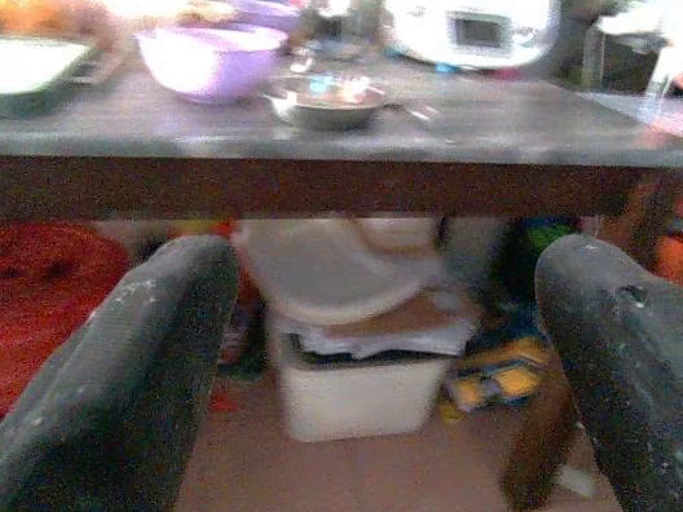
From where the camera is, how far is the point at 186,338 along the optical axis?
74 millimetres

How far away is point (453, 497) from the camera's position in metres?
0.989

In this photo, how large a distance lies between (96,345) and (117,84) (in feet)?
2.024

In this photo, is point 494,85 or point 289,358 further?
point 289,358

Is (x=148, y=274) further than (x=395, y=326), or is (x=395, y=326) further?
(x=395, y=326)

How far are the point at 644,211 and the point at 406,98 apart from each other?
326 millimetres

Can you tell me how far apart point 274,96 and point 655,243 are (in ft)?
1.678

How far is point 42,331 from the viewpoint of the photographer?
2.047 feet

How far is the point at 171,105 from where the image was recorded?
54.6cm

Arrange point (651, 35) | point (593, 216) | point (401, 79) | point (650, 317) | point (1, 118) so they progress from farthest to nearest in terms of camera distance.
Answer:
point (651, 35)
point (401, 79)
point (593, 216)
point (1, 118)
point (650, 317)

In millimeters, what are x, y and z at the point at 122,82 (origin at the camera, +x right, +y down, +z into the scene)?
(-259, -205, 609)

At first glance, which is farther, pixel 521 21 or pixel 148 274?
pixel 521 21

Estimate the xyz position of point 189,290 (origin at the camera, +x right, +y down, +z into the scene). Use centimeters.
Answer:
(-2.2, 0.5, 7.7)

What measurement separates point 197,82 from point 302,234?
61.8 cm

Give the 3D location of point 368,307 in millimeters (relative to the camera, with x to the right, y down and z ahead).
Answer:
(49, 94, 981)

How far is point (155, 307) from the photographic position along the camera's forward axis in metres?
0.070

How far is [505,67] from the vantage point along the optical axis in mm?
875

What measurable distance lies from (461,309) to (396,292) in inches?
5.59

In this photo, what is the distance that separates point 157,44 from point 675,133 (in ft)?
2.044

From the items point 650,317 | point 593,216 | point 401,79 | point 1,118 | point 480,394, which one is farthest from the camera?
point 480,394

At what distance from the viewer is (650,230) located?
2.104 ft

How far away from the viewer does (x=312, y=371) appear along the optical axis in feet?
3.099

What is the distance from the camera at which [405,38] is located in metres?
0.858
